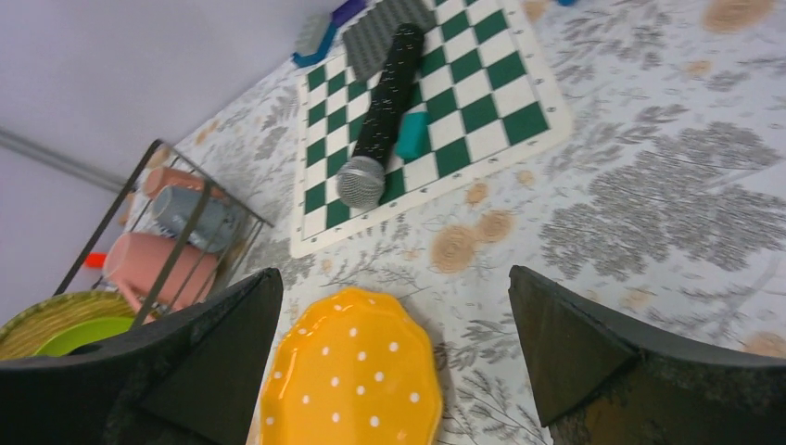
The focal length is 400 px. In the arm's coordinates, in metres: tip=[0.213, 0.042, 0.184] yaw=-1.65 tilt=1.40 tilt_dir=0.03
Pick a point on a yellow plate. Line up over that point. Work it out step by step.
Yellow plate: at (350, 393)
Spot straight below the gripper: (544, 353)
Gap right in the picture: about -0.167 m
Gap up in the picture: about -0.017 m
Picture right, in the arm's axes = (cos(yaw), sin(yaw)) = (cos(-1.65), sin(-1.65)) = (-0.079, -0.997)
Picture up, in the arm's axes = (-sin(yaw), cos(yaw)) = (0.997, -0.079)
Move = gap right * picture right + gap up * picture up = -0.167 * (-0.079, -0.997) + (-0.017) * (0.997, -0.079) = (-0.004, 0.168) m
New position = tip + move = (0.213, 0.042) + (-0.004, 0.168) = (0.209, 0.210) m
Distance to move = sqrt((-0.004)^2 + 0.168^2) = 0.168 m
Lined up before moving (within 0.02 m)? 0.168 >= 0.02, so no
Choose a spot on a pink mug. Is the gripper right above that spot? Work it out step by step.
Pink mug: at (137, 255)
Spot straight below the gripper: (544, 353)
Gap right in the picture: about -0.401 m
Gap up in the picture: about 0.134 m
Picture right, in the arm's axes = (cos(yaw), sin(yaw)) = (cos(-1.65), sin(-1.65)) = (-0.079, -0.997)
Picture up, in the arm's axes = (-sin(yaw), cos(yaw)) = (0.997, -0.079)
Move = gap right * picture right + gap up * picture up = -0.401 * (-0.079, -0.997) + 0.134 * (0.997, -0.079) = (0.165, 0.389) m
New position = tip + move = (0.213, 0.042) + (0.165, 0.389) = (0.378, 0.431) m
Distance to move = sqrt(0.165^2 + 0.389^2) = 0.423 m
Lined up (within 0.02 m)? 0.423 >= 0.02, so no
